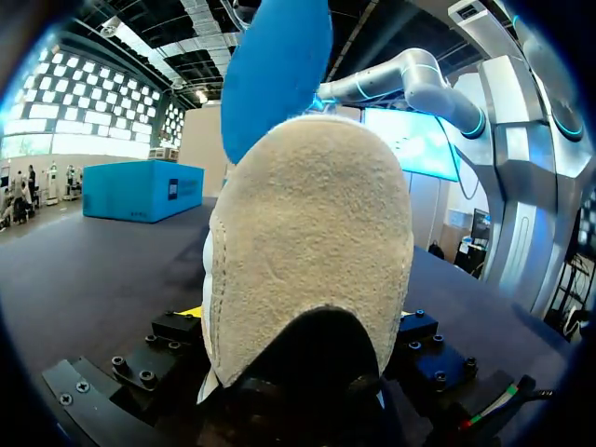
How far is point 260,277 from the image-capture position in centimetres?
5.8

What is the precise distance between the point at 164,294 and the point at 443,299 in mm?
314

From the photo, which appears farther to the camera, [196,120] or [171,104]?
[171,104]

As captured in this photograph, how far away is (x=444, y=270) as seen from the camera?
0.934 ft

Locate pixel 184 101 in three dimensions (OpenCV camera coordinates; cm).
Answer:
(-375.8, -428.9, 482.5)

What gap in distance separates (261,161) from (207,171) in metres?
2.635

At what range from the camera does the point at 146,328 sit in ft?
0.326

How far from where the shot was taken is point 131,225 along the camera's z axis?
312 millimetres

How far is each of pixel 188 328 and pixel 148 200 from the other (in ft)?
1.313

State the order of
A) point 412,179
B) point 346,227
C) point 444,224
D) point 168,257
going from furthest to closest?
point 444,224, point 412,179, point 168,257, point 346,227

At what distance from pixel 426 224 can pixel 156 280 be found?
9.359 feet

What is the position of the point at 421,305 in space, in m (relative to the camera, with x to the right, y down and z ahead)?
(0.139, 0.087, 0.175)

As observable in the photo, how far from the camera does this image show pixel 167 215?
0.419 meters

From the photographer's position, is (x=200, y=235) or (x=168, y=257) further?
(x=200, y=235)

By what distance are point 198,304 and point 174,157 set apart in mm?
4322

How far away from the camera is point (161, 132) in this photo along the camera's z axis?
4.594 m

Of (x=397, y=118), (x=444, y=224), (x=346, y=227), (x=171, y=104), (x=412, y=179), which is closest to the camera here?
(x=346, y=227)

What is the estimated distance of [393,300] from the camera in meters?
0.059

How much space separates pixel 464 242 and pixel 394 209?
267.4cm

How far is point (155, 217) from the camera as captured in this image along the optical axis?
35.9 centimetres

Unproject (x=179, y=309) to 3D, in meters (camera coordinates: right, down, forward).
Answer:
(-0.097, 0.068, 0.133)

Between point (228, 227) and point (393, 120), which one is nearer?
point (228, 227)

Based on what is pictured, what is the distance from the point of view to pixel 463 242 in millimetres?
1793
